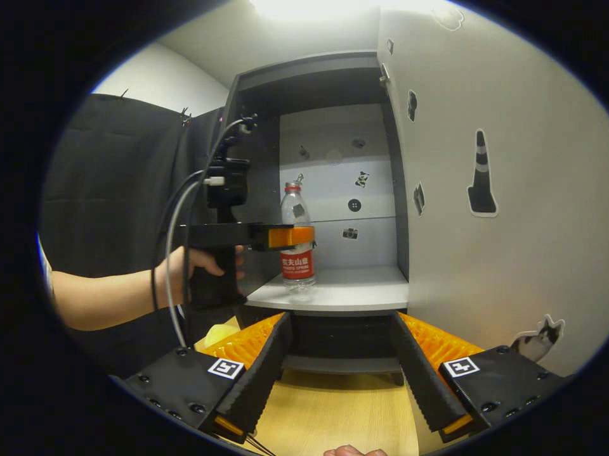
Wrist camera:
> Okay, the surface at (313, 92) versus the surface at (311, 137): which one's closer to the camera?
Pretty sure it's the surface at (313, 92).
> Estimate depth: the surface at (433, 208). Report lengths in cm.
Somewhere near 19.8 centimetres.
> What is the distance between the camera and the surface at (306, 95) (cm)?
That's 48.1 centimetres.
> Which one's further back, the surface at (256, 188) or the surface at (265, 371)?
The surface at (256, 188) is deeper.
